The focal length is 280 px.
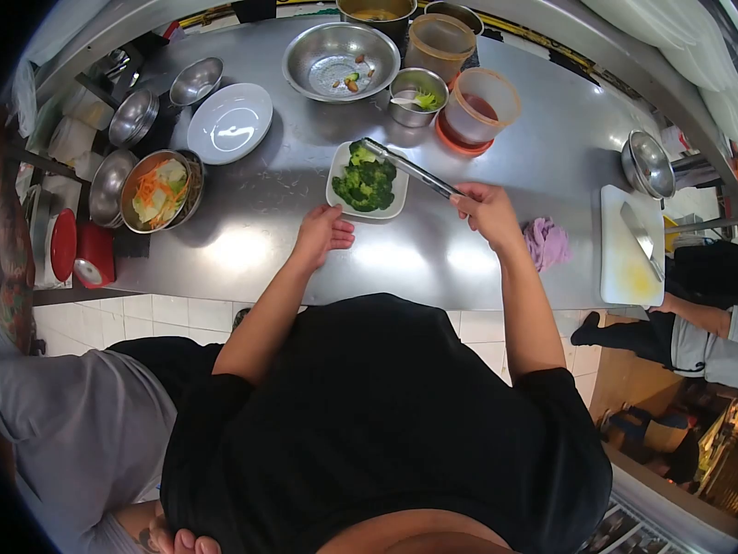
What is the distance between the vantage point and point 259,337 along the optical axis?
0.374 metres

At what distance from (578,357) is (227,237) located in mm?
2200

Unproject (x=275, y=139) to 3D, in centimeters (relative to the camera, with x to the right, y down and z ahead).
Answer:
(-21.0, -29.8, 54.6)

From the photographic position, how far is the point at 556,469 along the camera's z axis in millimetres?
144

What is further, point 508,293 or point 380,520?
point 508,293

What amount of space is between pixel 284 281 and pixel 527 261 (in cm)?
36.0

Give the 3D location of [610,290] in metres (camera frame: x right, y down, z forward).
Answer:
(0.685, 0.039, 0.589)

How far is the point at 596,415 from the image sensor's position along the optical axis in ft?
6.075

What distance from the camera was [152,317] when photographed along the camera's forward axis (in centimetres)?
147.7

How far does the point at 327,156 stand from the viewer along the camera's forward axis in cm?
55.6

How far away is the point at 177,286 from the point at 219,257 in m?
0.135

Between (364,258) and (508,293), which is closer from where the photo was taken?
(508,293)

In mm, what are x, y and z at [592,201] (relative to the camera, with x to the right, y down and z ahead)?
(625, -216, 595)

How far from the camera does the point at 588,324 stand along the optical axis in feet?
5.093

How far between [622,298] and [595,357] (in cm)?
150.1

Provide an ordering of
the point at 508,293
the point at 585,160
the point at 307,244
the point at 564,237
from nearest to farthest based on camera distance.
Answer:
the point at 508,293 < the point at 307,244 < the point at 564,237 < the point at 585,160

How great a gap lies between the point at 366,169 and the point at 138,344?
47.54 inches

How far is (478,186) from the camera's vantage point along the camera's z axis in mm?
385

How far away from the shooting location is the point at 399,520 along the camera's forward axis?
0.399 ft

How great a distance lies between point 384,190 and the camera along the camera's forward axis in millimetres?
520

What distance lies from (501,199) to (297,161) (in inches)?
16.23

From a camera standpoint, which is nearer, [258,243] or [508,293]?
[508,293]

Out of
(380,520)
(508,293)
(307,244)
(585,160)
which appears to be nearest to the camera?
(380,520)
